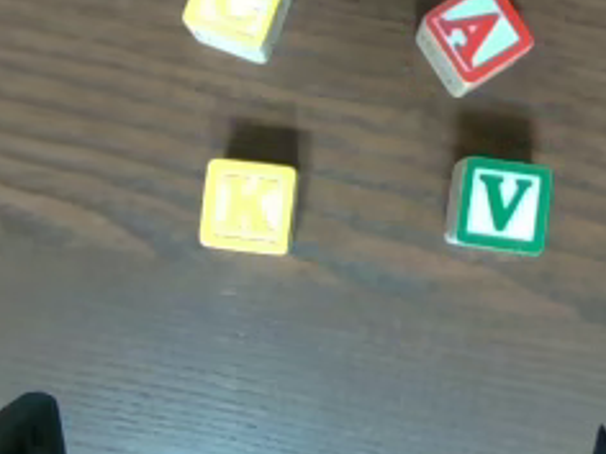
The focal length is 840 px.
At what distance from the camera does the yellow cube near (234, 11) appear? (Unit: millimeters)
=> Around 292 mm.
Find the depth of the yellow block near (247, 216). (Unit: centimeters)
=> Approximately 28.4 cm.
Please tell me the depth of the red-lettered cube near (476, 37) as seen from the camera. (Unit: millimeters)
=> Close to 289 mm.
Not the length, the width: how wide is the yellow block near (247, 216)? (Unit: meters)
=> Best guess: 0.031 m.
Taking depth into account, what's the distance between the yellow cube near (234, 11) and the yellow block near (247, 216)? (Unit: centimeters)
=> About 7.2 cm, straight-line.
